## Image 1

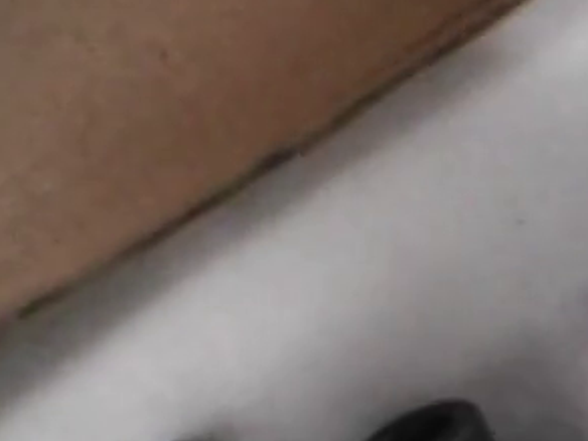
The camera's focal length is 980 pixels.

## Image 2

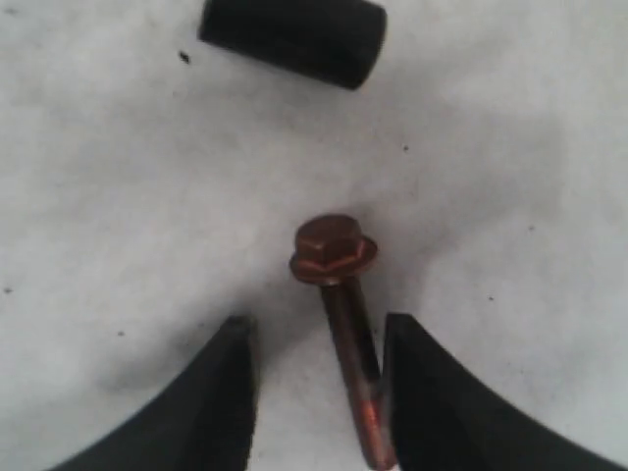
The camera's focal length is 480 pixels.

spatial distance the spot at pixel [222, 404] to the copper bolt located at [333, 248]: 4.0 centimeters.
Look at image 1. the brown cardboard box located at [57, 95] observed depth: 11.9 centimeters.
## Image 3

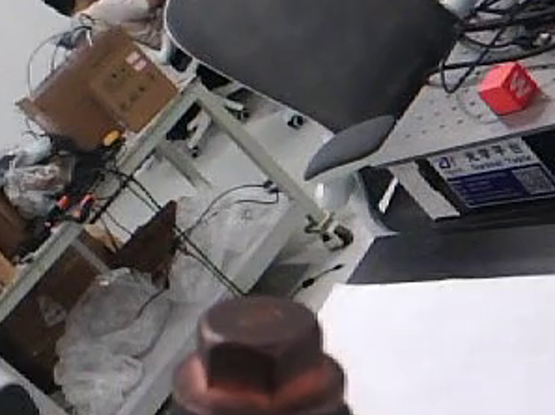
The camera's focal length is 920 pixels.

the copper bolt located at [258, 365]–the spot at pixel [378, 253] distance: 85.1 centimeters.
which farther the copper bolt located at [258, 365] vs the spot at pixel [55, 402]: The spot at pixel [55, 402].
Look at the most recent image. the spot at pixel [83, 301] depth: 319.7 centimeters.
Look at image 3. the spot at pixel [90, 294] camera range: 319.7 centimeters.
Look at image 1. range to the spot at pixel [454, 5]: 12.0 centimeters.
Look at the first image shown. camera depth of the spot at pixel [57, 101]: 11.9 centimeters.
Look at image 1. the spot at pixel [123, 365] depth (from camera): 12.3 centimeters.
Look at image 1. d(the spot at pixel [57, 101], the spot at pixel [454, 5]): 4.9 centimeters.
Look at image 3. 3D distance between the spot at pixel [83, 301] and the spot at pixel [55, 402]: 49.8 centimeters.
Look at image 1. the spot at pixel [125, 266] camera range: 12.2 centimeters.
